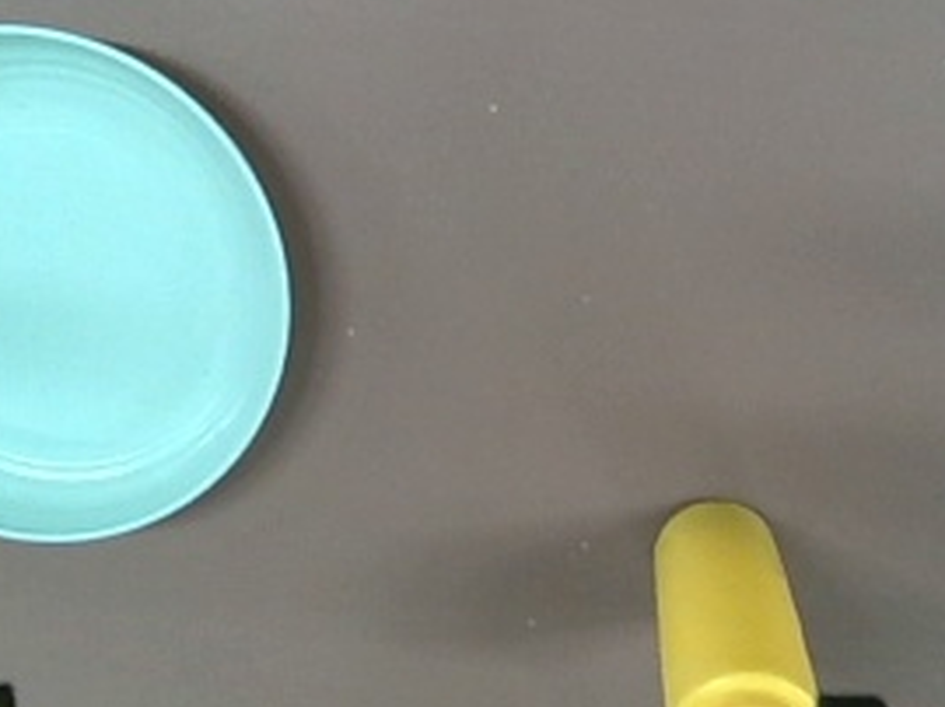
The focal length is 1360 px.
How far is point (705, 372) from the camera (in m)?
0.51
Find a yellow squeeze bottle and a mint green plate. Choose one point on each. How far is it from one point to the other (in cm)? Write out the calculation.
Yellow squeeze bottle: at (736, 663), depth: about 37.2 cm
Mint green plate: at (29, 274), depth: about 51.8 cm
Offset across the image: about 26.7 cm
Depth offset = 51.8 - 37.2 = 14.6 cm
Straight-line distance = sqrt(offset across the image^2 + depth offset^2) = sqrt(26.7^2 + 14.6^2) = 30.4 cm
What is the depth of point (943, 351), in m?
0.51
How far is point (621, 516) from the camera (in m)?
0.53
